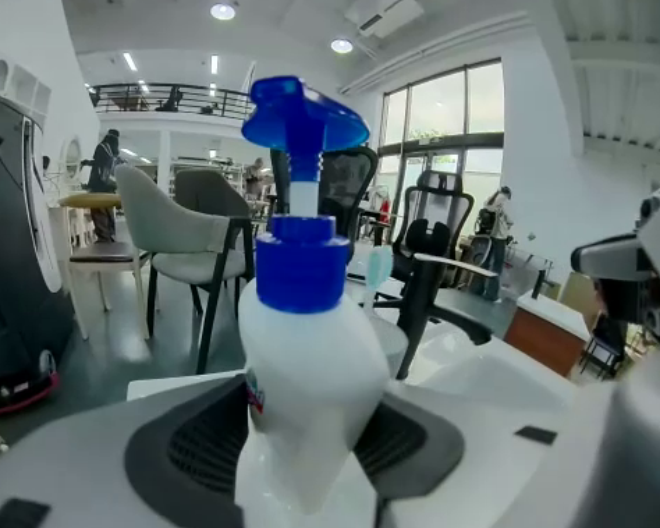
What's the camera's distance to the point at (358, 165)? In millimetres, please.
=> ~980 mm
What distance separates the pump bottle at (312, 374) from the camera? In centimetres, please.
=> ~6.4 cm
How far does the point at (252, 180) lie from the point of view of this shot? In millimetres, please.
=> ~4171 mm
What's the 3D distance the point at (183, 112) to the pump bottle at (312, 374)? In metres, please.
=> ~6.042 m
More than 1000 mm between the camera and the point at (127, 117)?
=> yep
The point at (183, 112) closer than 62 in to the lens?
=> nope
